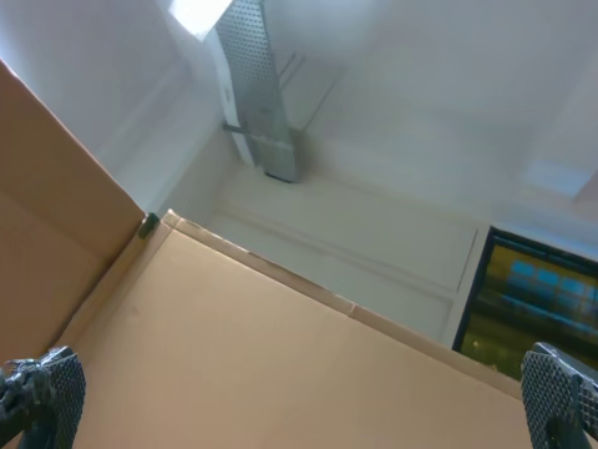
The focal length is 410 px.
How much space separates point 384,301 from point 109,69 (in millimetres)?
2276

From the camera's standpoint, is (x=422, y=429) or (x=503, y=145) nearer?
(x=422, y=429)

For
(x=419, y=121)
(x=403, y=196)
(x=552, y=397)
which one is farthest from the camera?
(x=403, y=196)

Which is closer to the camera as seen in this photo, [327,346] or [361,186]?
[327,346]

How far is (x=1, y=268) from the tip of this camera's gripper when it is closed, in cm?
76.6

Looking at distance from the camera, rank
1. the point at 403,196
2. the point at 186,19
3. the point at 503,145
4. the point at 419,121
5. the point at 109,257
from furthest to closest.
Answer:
1. the point at 403,196
2. the point at 419,121
3. the point at 503,145
4. the point at 186,19
5. the point at 109,257

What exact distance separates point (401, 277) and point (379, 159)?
822 millimetres

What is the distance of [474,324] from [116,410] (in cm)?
230.0

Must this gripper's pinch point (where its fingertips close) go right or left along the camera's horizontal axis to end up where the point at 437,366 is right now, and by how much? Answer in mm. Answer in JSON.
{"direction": "right", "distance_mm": 292}

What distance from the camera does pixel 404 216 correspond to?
2.931m

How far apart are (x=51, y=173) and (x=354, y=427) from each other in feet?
2.402

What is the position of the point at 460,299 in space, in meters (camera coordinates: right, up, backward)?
(1.051, -0.490, -2.583)

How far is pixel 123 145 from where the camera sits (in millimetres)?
2809

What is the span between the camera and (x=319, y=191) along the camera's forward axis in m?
3.137

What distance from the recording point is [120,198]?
2.856 feet

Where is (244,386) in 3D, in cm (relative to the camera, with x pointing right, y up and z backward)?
(-11.2, -33.8, -84.8)

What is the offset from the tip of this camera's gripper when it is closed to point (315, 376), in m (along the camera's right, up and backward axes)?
(0.034, -0.284, -0.752)

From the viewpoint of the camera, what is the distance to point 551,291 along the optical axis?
2576 millimetres

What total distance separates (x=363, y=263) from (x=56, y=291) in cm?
223.8

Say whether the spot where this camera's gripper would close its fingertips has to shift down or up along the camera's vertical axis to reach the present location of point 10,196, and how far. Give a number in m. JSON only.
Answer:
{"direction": "up", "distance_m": 0.078}

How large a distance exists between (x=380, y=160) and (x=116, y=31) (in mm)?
1819

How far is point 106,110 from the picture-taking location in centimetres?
260.4

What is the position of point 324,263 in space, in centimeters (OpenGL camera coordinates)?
(18.6, -27.9, -287.6)

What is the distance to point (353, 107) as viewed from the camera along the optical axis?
2482 millimetres

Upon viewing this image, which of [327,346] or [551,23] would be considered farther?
[551,23]

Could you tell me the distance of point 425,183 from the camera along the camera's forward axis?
271.2 cm

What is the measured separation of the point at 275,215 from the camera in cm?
311.3
